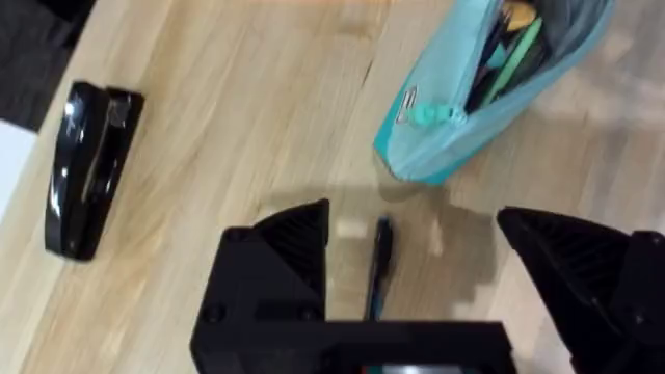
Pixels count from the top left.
### Give the true size of the black stapler along its longest axis. Reply in plain English.
Measured along its longest side, the black stapler is about 6.6 inches.

